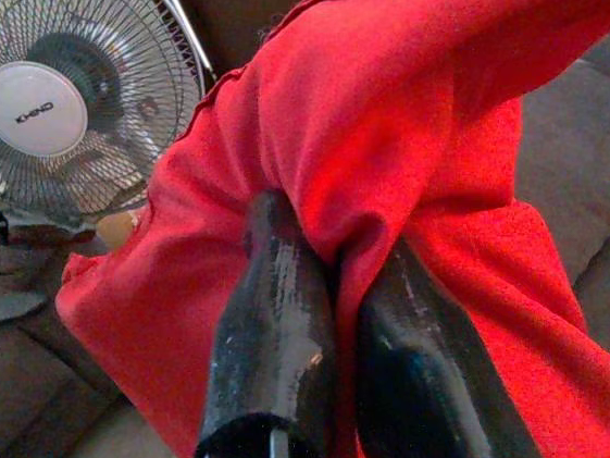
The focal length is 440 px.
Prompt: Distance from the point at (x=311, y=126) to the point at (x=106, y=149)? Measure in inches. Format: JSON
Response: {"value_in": 18.9}

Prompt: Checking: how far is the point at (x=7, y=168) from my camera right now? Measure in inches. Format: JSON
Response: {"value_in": 18.5}

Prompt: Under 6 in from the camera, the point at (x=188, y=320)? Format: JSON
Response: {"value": true}

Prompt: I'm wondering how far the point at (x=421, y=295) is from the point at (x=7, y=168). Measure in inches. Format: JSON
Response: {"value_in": 21.3}

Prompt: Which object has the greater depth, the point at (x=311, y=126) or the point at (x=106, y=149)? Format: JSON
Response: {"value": "point at (x=106, y=149)"}

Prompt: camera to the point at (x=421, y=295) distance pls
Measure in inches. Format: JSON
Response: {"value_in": 2.4}

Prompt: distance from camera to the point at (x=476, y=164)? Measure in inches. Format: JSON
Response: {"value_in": 4.2}

